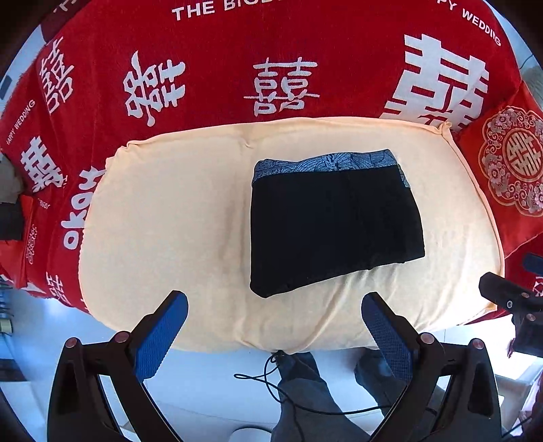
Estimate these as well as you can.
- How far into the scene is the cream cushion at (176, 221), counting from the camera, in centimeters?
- 43.1 centimeters
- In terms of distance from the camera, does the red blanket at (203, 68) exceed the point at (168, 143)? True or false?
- false
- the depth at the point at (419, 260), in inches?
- 13.8 inches
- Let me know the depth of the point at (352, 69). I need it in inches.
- 13.8 inches
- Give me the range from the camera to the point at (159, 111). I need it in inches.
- 18.0 inches
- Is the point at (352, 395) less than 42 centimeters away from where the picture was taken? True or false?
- false
